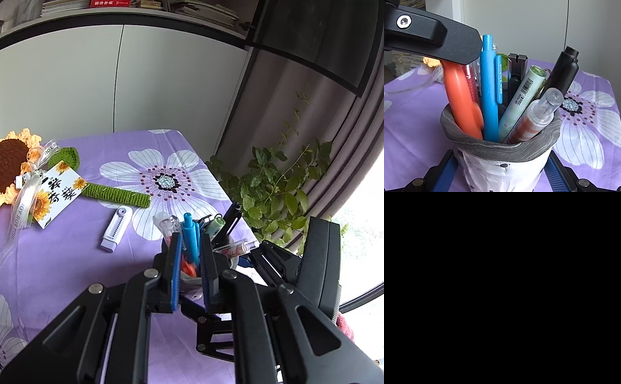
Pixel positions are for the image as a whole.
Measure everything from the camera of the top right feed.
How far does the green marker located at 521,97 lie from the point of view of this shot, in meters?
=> 0.084 meters
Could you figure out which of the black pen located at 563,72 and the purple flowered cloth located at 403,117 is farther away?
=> the purple flowered cloth
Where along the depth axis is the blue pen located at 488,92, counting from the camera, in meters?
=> 0.091 meters
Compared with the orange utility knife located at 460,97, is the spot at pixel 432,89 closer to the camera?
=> nope
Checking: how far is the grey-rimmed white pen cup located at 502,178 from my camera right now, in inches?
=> 2.8 inches
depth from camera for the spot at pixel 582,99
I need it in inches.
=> 10.9 inches
